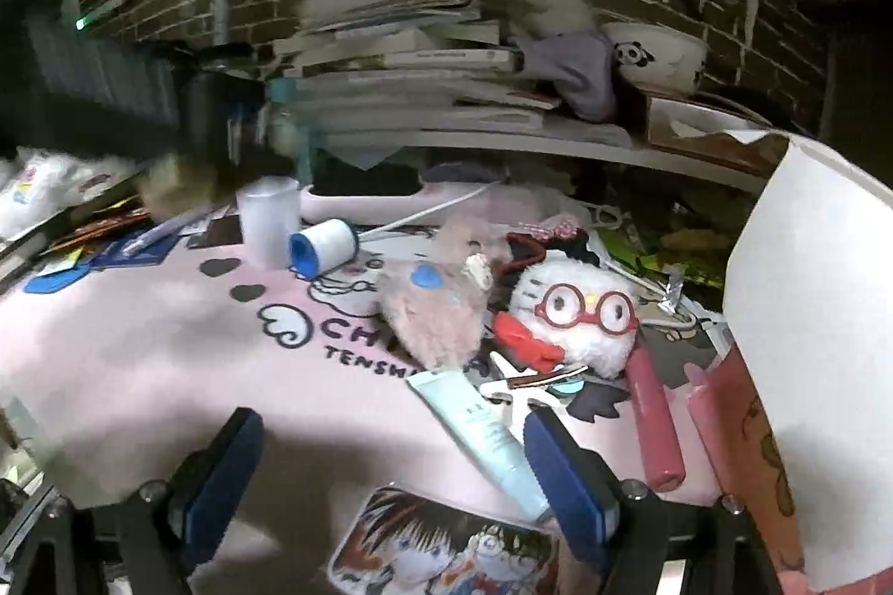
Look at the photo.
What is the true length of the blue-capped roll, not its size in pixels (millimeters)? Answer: It's about 47 millimeters long.
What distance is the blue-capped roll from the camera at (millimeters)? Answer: I'd say 220 millimeters.
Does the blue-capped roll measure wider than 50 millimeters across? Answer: no
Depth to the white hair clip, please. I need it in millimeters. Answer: Somewhere near 155 millimeters.
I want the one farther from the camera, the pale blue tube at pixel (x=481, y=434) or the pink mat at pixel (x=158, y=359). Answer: Looks like the pink mat.
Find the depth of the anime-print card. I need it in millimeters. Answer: Somewhere near 96 millimeters.
